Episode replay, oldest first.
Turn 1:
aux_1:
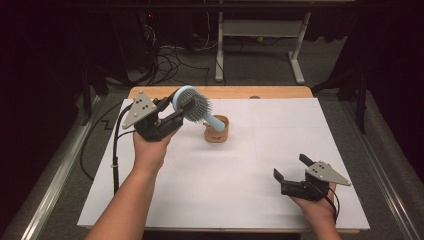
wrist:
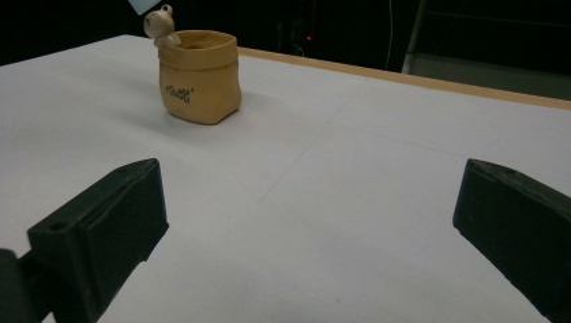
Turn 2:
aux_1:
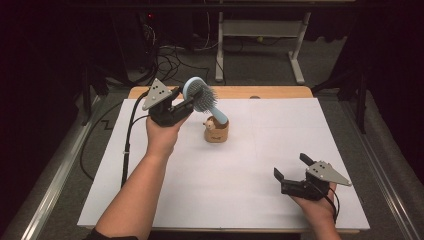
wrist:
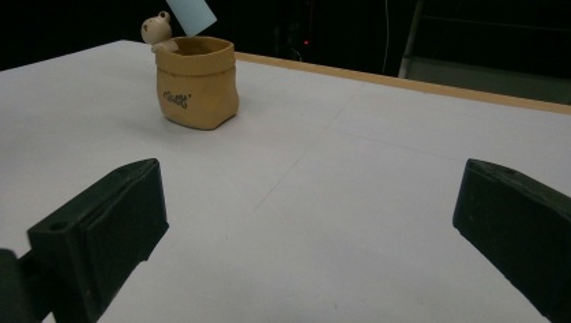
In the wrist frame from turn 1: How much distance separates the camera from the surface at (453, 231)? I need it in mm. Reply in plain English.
Estimated at 191 millimeters.

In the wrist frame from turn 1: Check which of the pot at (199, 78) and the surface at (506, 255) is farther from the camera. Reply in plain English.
My answer is the pot at (199, 78).

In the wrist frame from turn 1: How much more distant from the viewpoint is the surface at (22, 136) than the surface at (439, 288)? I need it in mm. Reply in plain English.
125 millimeters behind.

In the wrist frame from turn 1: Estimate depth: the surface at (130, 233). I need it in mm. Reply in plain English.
The camera is 69 millimeters from the surface at (130, 233).

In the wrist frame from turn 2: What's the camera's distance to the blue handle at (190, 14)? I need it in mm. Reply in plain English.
It's 261 millimeters away.

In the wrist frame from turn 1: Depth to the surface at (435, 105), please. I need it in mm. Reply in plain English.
Around 339 millimeters.

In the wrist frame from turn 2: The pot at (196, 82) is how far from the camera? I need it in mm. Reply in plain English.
It's 274 millimeters away.

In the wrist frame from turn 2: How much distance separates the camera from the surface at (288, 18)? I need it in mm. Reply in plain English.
Close to 1857 millimeters.

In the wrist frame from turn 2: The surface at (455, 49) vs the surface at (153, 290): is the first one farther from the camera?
yes

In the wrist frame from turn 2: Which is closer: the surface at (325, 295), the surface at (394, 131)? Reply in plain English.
The surface at (325, 295) sits closer.

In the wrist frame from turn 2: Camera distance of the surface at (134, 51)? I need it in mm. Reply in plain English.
Roughly 546 millimeters from the viewpoint.

